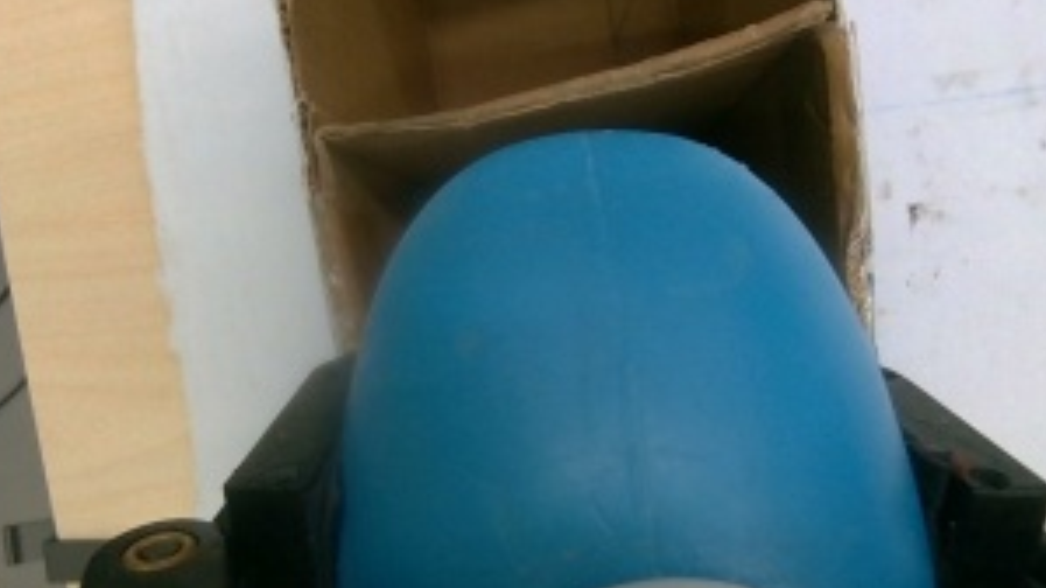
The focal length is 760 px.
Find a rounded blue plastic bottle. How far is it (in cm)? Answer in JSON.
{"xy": [620, 421], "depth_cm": 7.0}
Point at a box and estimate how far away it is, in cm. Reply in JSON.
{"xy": [481, 40], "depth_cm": 29.2}
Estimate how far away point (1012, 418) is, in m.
0.295
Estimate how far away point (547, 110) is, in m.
0.141
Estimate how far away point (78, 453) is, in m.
0.340
